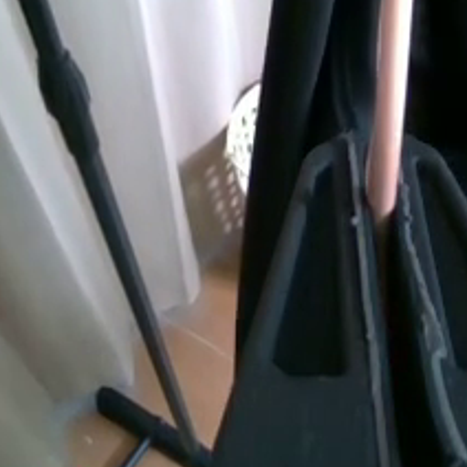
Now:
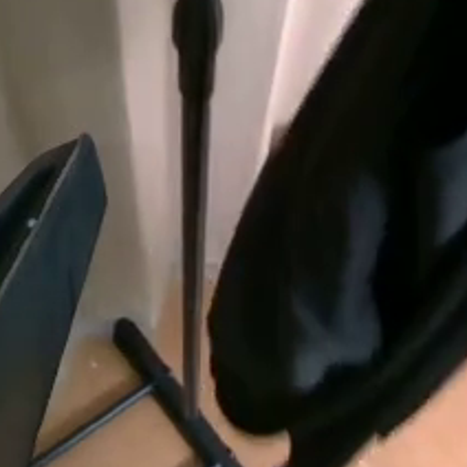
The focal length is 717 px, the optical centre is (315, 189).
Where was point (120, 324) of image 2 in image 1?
[100, 395]
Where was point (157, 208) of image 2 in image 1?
[94, 272]
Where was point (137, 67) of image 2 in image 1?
[29, 150]
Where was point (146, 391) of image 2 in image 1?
[145, 445]
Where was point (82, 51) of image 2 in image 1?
out of view
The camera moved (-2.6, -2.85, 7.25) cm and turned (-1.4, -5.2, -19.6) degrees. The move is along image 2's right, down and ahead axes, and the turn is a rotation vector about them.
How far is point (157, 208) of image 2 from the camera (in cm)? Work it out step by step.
Same point in image 1: (94, 272)
Lens distortion: small
Corrected for the turn = (94, 272) rotated by (1.4, 5.2, 19.6) degrees = (151, 187)
Disparity in y = 187 - 208 = -21 px
Pixels from centre = 187 - 189 = -2 px
Depth = (focal length * move down - pixels from centre * move ahead) / disparity = (717 * (-2.85) - (-2) * 7.25) / (-21) = (-2043.45 - (-14.5)) / (-21) = -2028.95 / (-21) = 96.6 cm
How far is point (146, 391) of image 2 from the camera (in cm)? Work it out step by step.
Same point in image 1: (145, 445)
Lens distortion: small
Corrected for the turn = (145, 445) rotated by (1.4, 5.2, 19.6) degrees = (142, 362)
Disparity in y = 362 - 391 = -29 px
Pixels from centre = 362 - 189 = 173 px
Depth = (focal length * move down - pixels from centre * move ahead) / disparity = (717 * (-2.85) - 173 * 7.25) / (-29) = (-2043.45 - 1254.25) / (-29) = -3297.7 / (-29) = 113.7 cm
